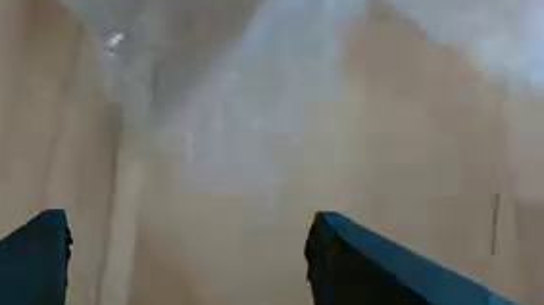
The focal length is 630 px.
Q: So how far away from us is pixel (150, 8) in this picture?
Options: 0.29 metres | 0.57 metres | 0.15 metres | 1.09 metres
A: 0.15 metres
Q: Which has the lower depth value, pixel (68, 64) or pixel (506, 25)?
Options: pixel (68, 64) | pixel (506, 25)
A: pixel (68, 64)
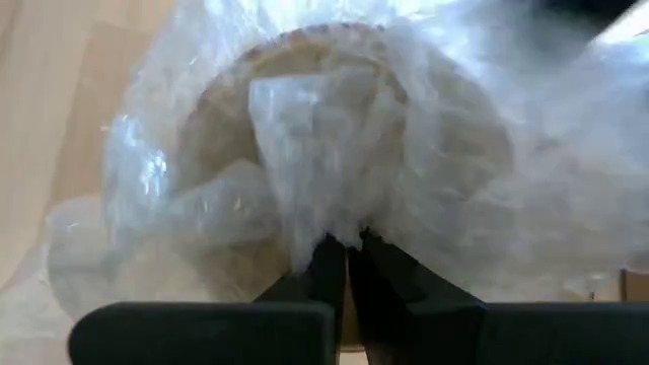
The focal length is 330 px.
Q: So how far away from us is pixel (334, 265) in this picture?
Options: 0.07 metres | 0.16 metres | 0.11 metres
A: 0.07 metres
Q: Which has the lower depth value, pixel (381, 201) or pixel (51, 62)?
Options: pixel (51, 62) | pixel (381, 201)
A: pixel (381, 201)
